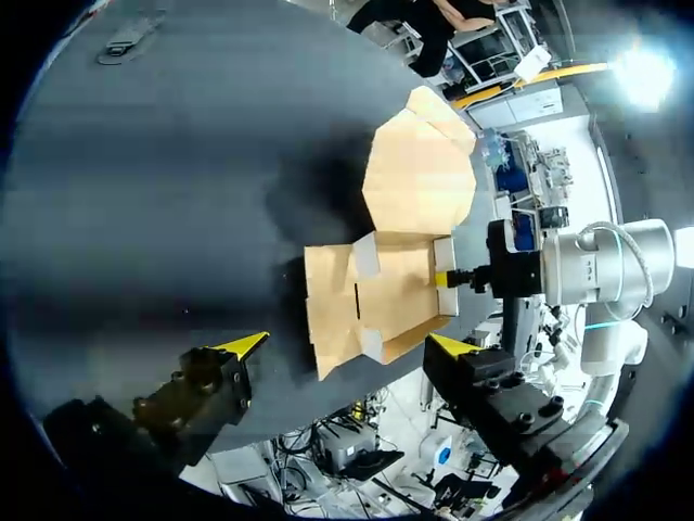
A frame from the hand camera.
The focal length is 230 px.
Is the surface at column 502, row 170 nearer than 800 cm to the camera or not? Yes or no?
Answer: Yes.
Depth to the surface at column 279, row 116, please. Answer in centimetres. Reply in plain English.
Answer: 21.9 cm, roughly.
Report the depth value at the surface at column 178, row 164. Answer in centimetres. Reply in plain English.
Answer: I'd estimate 15.3 cm.
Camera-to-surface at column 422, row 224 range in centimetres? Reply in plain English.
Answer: It's roughly 28.8 cm from the lens.
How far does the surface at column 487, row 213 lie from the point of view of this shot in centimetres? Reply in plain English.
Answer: The camera is 63.6 cm from the surface at column 487, row 213.
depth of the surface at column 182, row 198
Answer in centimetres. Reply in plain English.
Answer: I'd say 15.7 cm.
